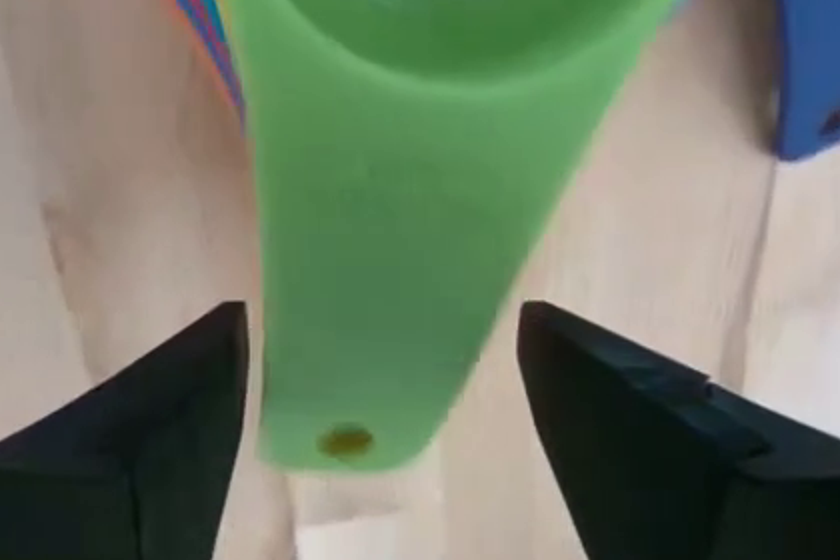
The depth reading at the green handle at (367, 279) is 96 millimetres.
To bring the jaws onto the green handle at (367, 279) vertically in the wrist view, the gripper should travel 13 millimetres up.
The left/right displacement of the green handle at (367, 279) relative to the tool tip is 5 millimetres left.
